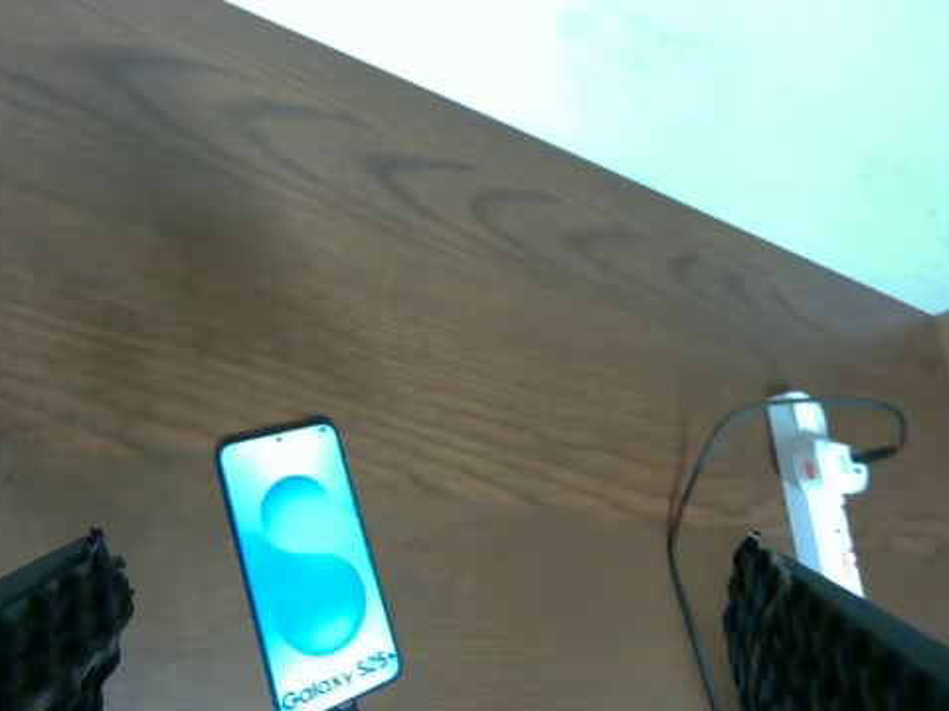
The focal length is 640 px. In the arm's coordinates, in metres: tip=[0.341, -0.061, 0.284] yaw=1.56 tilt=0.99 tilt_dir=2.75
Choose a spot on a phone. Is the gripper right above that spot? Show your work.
Phone: at (313, 585)
Where the gripper would land: (147, 627)
Offset right in the image ≈ 0.084 m
Offset up in the image ≈ 0.024 m
Image right, in the arm's axes = (cos(yaw), sin(yaw)) = (cos(1.56), sin(1.56)) = (0.011, 1.000)
Image up, in the arm's axes = (-sin(yaw), cos(yaw)) = (-1.000, 0.011)
Move = offset right × image right + offset up × image up = 0.084 × (0.011, 1.000) + 0.024 × (-1.000, 0.011) = (-0.023, 0.084) m
Goal = tip + move = (0.341, -0.061) + (-0.023, 0.084) = (0.318, 0.023) m
Length of the move = √((-0.023)² + 0.084²) = 0.087 m
Lined up (within 0.02 m)? 0.087 ≥ 0.02, so no
